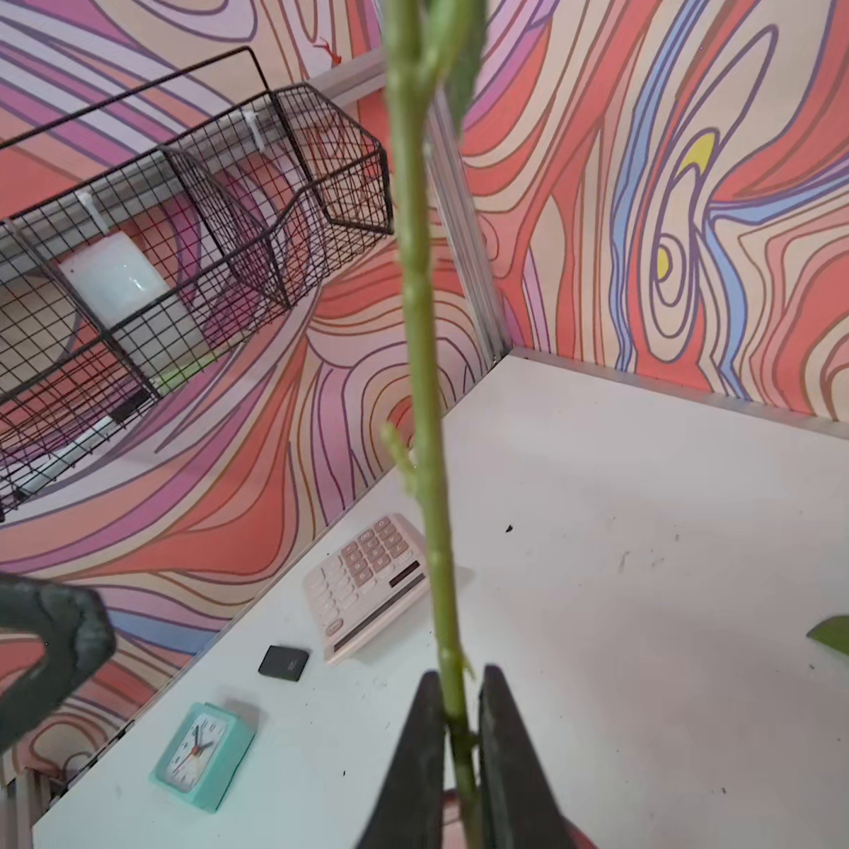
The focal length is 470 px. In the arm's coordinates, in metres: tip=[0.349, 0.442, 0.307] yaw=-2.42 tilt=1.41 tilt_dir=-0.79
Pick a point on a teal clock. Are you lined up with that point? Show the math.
Teal clock: at (202, 741)
Where the gripper would land if lowered straight down: below the image
Error right in the image ≈ -0.310 m
Error up in the image ≈ 0.129 m
Image right, in the arm's axes = (cos(yaw), sin(yaw)) = (cos(-2.42), sin(-2.42)) = (-0.751, -0.661)
Image up, in the arm's axes = (-sin(yaw), cos(yaw)) = (0.661, -0.751)
Move = error right * image right + error up * image up = -0.310 * (-0.751, -0.661) + 0.129 * (0.661, -0.751) = (0.318, 0.108) m
Goal = tip + move = (0.349, 0.442) + (0.318, 0.108) = (0.667, 0.550) m
Length of the move = sqrt(0.318^2 + 0.108^2) = 0.336 m
Lined up (within 0.02 m)? 0.336 >= 0.02, so no
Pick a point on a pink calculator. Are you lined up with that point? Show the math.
Pink calculator: at (368, 581)
Where the gripper would land if lowered straight down: below the image
Error right in the image ≈ -0.171 m
Error up in the image ≈ 0.244 m
Image right, in the arm's axes = (cos(yaw), sin(yaw)) = (cos(-2.42), sin(-2.42)) = (-0.751, -0.661)
Image up, in the arm's axes = (-sin(yaw), cos(yaw)) = (0.661, -0.751)
Move = error right * image right + error up * image up = -0.171 * (-0.751, -0.661) + 0.244 * (0.661, -0.751) = (0.290, -0.070) m
Goal = tip + move = (0.349, 0.442) + (0.290, -0.070) = (0.639, 0.372) m
Length of the move = sqrt(0.290^2 + (-0.070)^2) = 0.298 m
Lined up (within 0.02 m)? 0.298 >= 0.02, so no
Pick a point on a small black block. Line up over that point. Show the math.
Small black block: at (284, 660)
Where the gripper would land if lowered straight down: below the image
Error right in the image ≈ -0.262 m
Error up in the image ≈ 0.196 m
Image right, in the arm's axes = (cos(yaw), sin(yaw)) = (cos(-2.42), sin(-2.42)) = (-0.751, -0.661)
Image up, in the arm's axes = (-sin(yaw), cos(yaw)) = (0.661, -0.751)
Move = error right * image right + error up * image up = -0.262 * (-0.751, -0.661) + 0.196 * (0.661, -0.751) = (0.326, 0.026) m
Goal = tip + move = (0.349, 0.442) + (0.326, 0.026) = (0.675, 0.468) m
Length of the move = sqrt(0.326^2 + 0.026^2) = 0.327 m
Lined up already (within 0.02 m)? 0.327 >= 0.02, so no
